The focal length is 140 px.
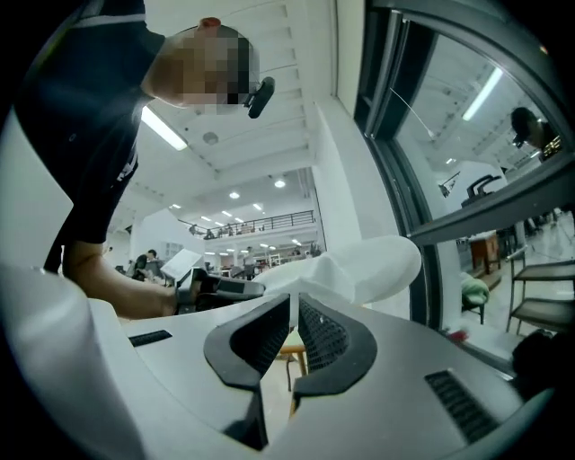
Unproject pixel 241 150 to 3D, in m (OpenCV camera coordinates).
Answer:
(-0.852, -1.345, 2.036)

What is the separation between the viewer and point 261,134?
1796 millimetres

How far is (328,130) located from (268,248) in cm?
332.6

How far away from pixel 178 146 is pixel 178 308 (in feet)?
6.889

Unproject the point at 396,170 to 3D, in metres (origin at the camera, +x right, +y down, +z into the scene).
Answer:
(0.672, -0.381, 0.700)

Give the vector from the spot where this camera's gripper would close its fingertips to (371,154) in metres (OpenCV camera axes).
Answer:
(0.578, -0.587, 0.709)

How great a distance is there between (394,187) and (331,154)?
1.978 feet

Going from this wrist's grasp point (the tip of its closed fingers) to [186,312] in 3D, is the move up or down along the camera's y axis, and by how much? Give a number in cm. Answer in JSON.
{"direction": "down", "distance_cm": 7.2}

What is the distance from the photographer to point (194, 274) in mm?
190

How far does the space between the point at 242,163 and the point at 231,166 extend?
0.234 meters

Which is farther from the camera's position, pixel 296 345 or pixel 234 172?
pixel 234 172

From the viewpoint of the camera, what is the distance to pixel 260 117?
59.36 inches

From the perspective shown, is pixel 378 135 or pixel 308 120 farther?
pixel 308 120

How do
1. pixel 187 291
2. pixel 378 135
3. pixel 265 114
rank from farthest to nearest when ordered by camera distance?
pixel 265 114, pixel 378 135, pixel 187 291

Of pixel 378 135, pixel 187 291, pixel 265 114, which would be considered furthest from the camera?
pixel 265 114

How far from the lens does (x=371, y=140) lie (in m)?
0.804

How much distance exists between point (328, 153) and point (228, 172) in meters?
2.026

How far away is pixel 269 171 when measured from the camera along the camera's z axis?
7.452ft

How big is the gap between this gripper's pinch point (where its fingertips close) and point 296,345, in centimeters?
37.5

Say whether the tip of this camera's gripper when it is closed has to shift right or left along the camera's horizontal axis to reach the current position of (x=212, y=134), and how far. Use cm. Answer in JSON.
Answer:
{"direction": "left", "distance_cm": 92.8}

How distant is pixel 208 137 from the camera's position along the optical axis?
4.225 ft

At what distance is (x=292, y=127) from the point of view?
1.738 metres

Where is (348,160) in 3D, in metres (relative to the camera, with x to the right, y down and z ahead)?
(0.391, -0.480, 0.840)

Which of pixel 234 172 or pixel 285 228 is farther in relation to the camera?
pixel 285 228

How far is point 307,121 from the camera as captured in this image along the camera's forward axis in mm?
1531

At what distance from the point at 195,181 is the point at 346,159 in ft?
10.100

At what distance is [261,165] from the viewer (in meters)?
2.298
